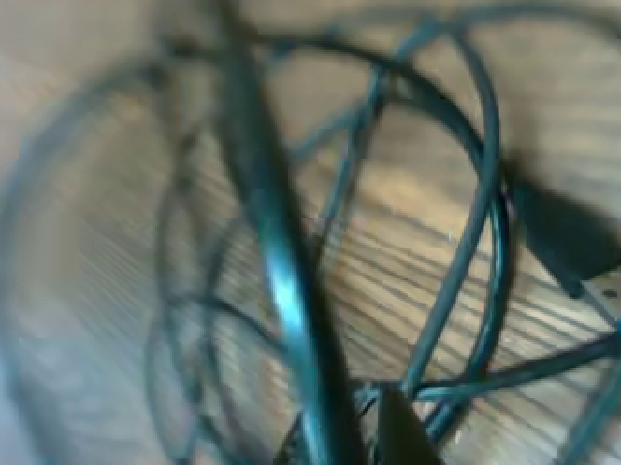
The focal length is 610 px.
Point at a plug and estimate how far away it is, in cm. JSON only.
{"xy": [575, 243], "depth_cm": 15.1}
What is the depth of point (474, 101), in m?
0.18
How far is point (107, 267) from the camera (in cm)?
33.8
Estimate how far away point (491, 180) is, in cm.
17.0
